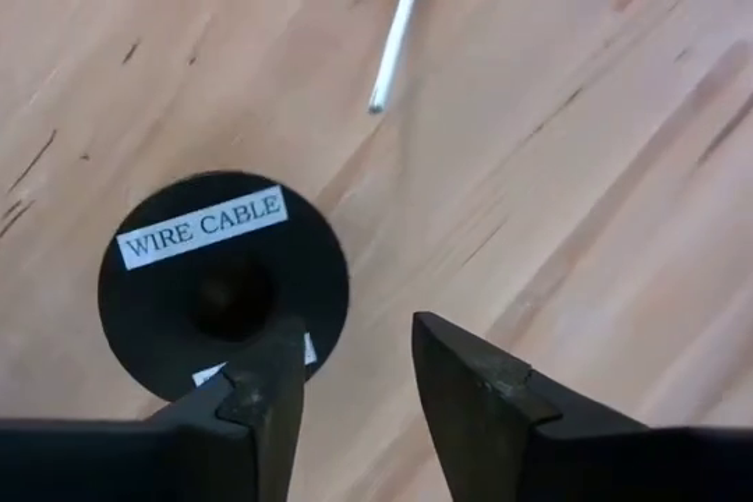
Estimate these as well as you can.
<question>How far would the fingers have to move in a straight line to touch the small black disc-ended spool seen at column 223, row 260? Use a full sentence.</question>
<answer>The distance from the fingertips to the small black disc-ended spool seen at column 223, row 260 is 40 millimetres.</answer>
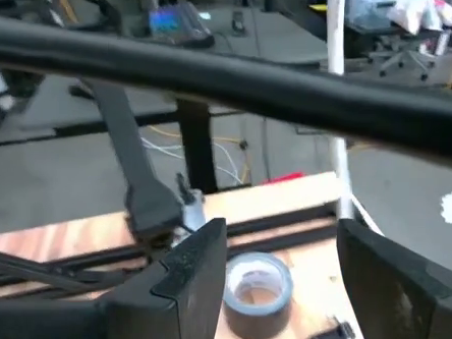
<question>How far would the fingers have to move in a straight line to touch the tape roll seen at column 259, row 277? Use a full sentence.</question>
<answer>The distance from the fingertips to the tape roll seen at column 259, row 277 is 435 millimetres.</answer>
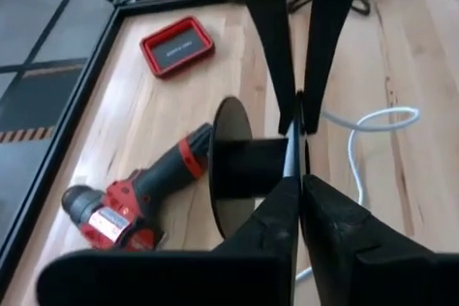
<question>How far would the fingers have to move in a straight line to touch the red drill seen at column 114, row 214? Use a full sentence.</question>
<answer>The distance from the fingertips to the red drill seen at column 114, row 214 is 315 millimetres.</answer>
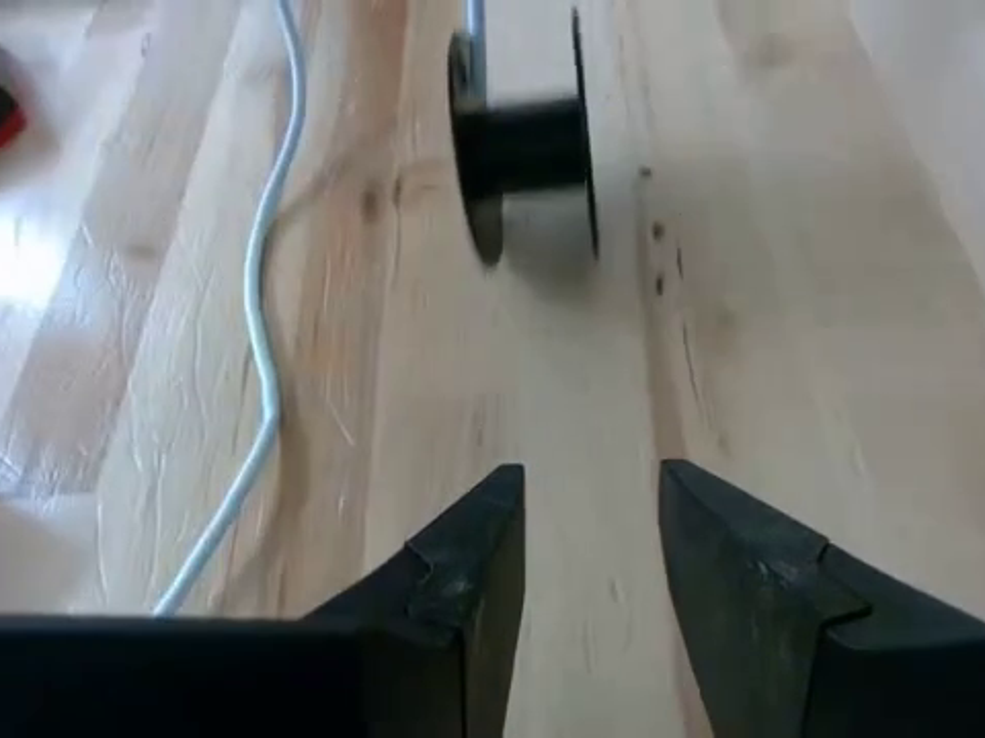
<question>How far would the fingers have to move in a straight line to touch the small black spool seen at column 522, row 142? Use a full sentence.</question>
<answer>The distance from the fingertips to the small black spool seen at column 522, row 142 is 119 millimetres.</answer>
